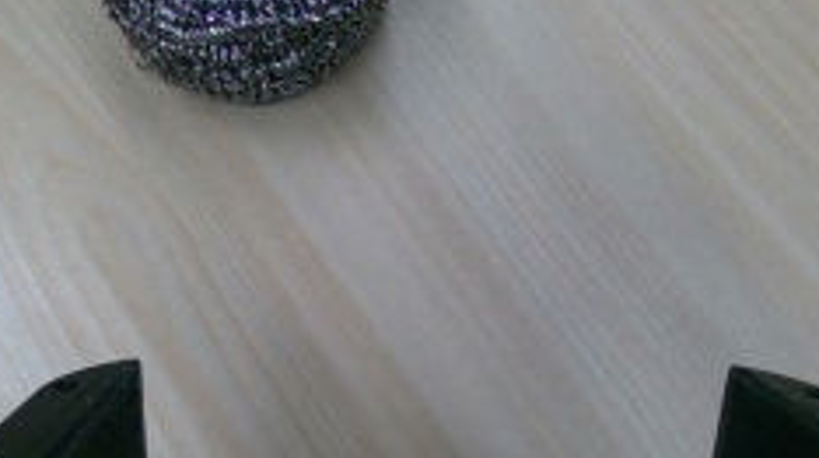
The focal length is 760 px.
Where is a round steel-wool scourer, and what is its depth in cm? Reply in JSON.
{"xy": [243, 5], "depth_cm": 13.0}
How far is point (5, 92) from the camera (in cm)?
16.4
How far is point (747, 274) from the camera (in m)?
0.16
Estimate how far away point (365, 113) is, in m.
0.16
